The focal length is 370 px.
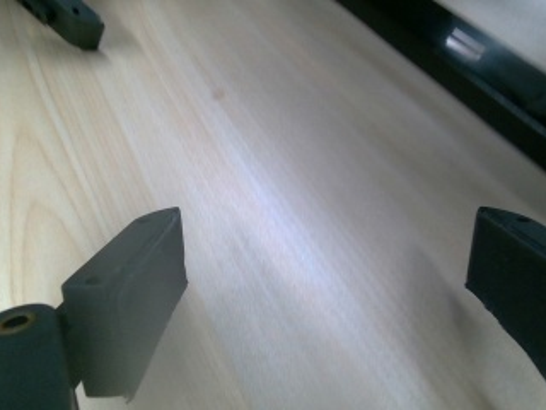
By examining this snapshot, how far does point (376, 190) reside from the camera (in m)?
0.131

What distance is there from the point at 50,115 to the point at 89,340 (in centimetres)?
13.8

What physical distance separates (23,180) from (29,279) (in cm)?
4.4

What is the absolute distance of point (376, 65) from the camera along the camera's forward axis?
16.6 cm

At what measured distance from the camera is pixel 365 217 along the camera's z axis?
12.5 centimetres

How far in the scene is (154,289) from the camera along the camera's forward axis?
3.03 inches

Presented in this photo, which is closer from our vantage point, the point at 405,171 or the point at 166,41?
the point at 405,171

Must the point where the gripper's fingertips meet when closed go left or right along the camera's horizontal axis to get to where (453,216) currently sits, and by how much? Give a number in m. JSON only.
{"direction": "right", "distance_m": 0.046}

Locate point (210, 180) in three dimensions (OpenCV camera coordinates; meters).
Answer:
(-0.023, -0.009, 0.140)

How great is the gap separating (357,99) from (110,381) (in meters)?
0.134

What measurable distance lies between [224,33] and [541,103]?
0.481 feet

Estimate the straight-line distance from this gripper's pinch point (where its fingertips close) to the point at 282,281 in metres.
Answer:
0.021

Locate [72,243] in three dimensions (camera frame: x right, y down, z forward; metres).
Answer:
(-0.068, 0.013, 0.130)

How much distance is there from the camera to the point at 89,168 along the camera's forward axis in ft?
0.484

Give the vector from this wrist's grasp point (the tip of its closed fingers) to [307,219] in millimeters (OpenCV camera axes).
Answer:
(-3, -1, 15)

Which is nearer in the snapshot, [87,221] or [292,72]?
[87,221]

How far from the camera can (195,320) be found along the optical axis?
112 millimetres

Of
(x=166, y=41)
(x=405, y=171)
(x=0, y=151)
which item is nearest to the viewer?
(x=405, y=171)

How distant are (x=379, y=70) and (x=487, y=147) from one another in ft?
0.191

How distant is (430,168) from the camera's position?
0.133m

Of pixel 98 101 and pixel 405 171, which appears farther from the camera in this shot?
pixel 98 101

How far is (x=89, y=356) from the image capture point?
0.208ft

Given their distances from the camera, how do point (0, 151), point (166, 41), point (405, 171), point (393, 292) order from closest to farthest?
point (393, 292)
point (405, 171)
point (0, 151)
point (166, 41)

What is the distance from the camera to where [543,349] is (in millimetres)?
65

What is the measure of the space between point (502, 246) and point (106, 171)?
5.30 inches

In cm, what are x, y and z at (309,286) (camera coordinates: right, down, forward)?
(1.2, 2.5, 11.4)

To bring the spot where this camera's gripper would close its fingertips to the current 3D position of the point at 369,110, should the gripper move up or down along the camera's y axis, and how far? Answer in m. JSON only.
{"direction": "up", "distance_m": 0.046}
